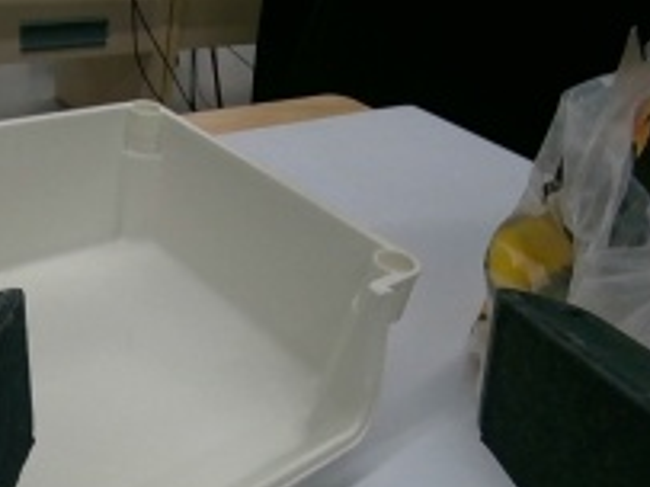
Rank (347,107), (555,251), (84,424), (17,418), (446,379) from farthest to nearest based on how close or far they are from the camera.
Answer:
(347,107), (446,379), (555,251), (84,424), (17,418)

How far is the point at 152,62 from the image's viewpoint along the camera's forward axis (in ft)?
5.530

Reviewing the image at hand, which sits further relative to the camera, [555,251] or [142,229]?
[142,229]

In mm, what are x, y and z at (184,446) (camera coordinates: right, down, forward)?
(-57, 83, 273)

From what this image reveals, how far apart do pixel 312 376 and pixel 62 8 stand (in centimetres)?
138.5

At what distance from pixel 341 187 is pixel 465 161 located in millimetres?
145

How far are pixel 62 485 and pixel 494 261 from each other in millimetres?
218

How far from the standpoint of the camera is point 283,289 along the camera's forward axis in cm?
33.4

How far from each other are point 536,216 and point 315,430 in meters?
0.136

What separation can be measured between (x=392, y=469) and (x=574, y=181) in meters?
0.140

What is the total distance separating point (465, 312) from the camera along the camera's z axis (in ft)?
1.358

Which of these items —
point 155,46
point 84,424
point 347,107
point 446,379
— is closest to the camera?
point 84,424

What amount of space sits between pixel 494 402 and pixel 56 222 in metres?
0.307

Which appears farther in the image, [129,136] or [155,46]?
[155,46]

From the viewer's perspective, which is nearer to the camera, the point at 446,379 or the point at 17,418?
the point at 17,418

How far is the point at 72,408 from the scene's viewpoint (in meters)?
0.276

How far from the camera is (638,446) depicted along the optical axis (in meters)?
0.079

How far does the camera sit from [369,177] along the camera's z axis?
550mm

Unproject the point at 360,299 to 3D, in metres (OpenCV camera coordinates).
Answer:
(0.012, 0.021, 0.271)

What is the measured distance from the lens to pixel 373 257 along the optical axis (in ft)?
0.932

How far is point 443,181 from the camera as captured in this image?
57.5 cm

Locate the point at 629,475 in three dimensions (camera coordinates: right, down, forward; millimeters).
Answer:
(32, 25, 80)

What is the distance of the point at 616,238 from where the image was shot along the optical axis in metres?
0.291
